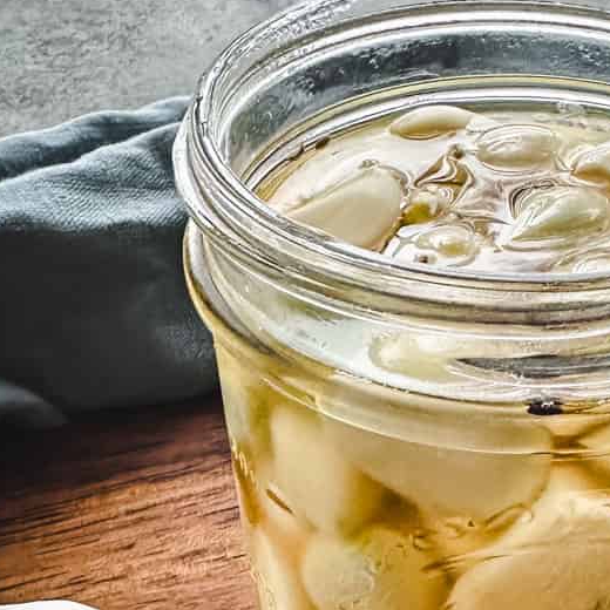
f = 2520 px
The distance between the lens and the pickled garlic clove located at <445, 472> is 31.7 centimeters.
The length of the pickled garlic clove located at <445, 472> is about 2.6 centimeters.
To fit around the pickled garlic clove located at <445, 472>, the fingers should spread 1.4 centimeters.
Between the jar rim located at <472, 285> and the glass mason jar located at <514, 417>, the distance is 1.9 centimeters.
